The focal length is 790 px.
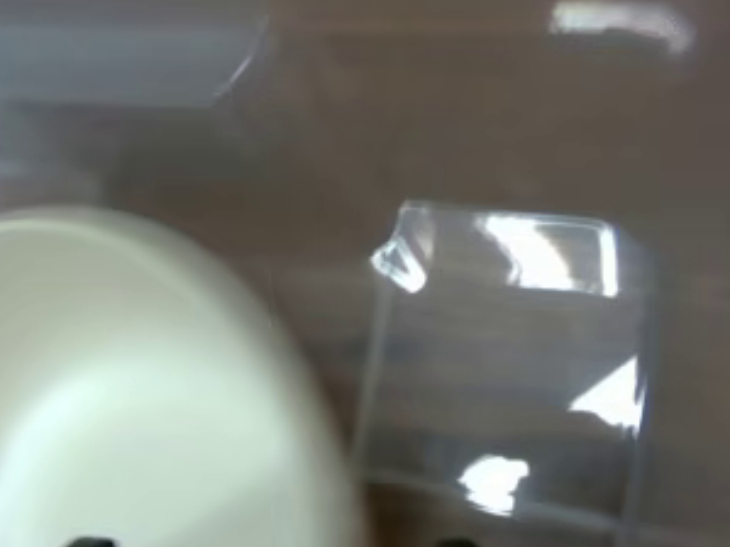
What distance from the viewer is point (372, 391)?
0.733 feet

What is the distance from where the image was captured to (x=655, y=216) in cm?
21.9

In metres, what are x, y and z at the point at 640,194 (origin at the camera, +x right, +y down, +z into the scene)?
(0.072, -0.021, 0.222)

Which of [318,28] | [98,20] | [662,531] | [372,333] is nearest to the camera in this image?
[98,20]

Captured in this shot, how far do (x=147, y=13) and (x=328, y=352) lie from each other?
0.370ft

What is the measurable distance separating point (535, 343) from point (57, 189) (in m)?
0.163

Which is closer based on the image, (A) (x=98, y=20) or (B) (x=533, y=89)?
(A) (x=98, y=20)

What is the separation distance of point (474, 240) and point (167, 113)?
0.101m

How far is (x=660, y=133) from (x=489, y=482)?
104 millimetres

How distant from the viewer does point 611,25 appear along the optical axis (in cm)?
23.4

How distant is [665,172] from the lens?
221 mm

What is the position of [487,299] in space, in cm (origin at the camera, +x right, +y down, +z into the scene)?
(3.2, 0.7, 22.1)

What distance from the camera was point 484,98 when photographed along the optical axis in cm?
23.7

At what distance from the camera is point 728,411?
206 millimetres

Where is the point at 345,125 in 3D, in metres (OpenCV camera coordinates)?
(-0.007, -0.045, 0.244)

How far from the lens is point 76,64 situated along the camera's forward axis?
6.10 inches

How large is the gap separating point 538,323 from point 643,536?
5.8 cm

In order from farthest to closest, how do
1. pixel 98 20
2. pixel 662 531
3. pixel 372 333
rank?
pixel 372 333 → pixel 662 531 → pixel 98 20

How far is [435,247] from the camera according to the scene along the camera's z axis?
227 mm

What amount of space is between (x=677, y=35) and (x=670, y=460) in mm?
114

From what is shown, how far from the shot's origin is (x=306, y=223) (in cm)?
23.8

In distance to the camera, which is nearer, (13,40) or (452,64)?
(13,40)

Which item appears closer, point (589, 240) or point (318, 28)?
point (589, 240)
